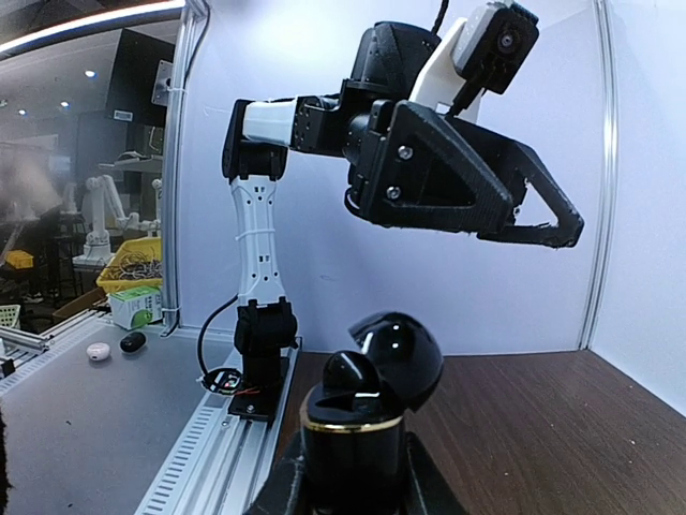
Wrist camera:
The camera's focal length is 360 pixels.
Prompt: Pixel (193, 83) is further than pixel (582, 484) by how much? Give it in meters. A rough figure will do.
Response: The depth of pixel (193, 83) minus the depth of pixel (582, 484) comes out to 0.35m.

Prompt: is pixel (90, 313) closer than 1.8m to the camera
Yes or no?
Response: yes

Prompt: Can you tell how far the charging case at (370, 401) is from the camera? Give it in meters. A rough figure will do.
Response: The image puts the charging case at (370, 401) at a depth of 0.07m.

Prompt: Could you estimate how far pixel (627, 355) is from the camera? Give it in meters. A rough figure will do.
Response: The camera depth at pixel (627, 355) is 0.64m.

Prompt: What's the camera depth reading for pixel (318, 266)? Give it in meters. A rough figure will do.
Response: In this image, the depth of pixel (318, 266) is roughly 0.74m.

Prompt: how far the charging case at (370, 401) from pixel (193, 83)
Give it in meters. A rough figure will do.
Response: The charging case at (370, 401) and pixel (193, 83) are 0.80m apart.

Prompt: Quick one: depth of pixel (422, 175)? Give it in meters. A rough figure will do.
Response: Pixel (422, 175) lies at roughly 0.18m from the camera.

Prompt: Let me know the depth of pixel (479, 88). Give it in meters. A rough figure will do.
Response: The z-distance from the camera to pixel (479, 88) is 0.19m.

